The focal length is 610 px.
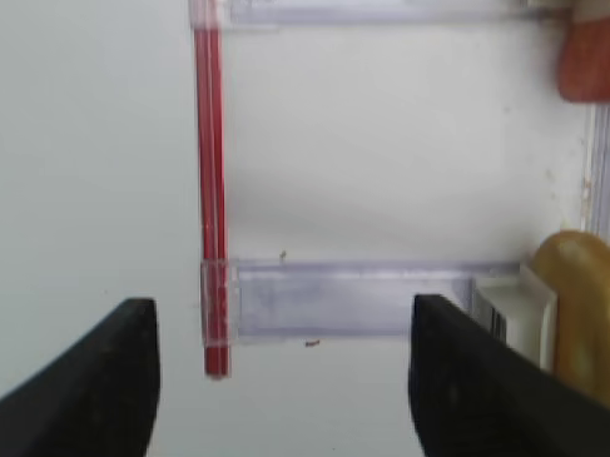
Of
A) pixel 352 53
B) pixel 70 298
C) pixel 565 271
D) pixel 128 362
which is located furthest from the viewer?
pixel 70 298

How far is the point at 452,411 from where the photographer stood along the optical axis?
9.6 centimetres

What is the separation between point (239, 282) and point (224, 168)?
5.3 centimetres

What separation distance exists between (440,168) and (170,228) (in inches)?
4.77

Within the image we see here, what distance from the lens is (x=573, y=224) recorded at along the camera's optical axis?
27.1 centimetres

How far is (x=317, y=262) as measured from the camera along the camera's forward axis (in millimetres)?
276

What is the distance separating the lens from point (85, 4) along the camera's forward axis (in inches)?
9.79

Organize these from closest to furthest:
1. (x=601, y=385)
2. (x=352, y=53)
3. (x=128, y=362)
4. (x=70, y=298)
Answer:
(x=128, y=362) → (x=601, y=385) → (x=352, y=53) → (x=70, y=298)

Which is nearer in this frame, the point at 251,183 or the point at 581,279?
the point at 581,279

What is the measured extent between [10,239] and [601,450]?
26.4cm

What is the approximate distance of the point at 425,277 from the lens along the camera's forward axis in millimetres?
278

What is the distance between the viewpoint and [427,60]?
254 millimetres

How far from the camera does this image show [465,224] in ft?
0.891

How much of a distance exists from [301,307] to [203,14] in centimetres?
13.5

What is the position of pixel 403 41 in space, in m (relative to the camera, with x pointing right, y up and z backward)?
(0.041, 0.077, -0.252)

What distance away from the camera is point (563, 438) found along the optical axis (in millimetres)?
71

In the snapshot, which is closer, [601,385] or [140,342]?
[140,342]

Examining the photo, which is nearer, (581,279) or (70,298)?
(581,279)

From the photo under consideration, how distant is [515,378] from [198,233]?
0.202 m

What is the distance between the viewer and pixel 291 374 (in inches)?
11.43

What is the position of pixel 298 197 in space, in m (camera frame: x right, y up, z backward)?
(-0.003, 0.014, -0.269)

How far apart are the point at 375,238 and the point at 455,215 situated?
0.118ft

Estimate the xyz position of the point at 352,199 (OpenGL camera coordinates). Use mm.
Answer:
(21, 13, -269)
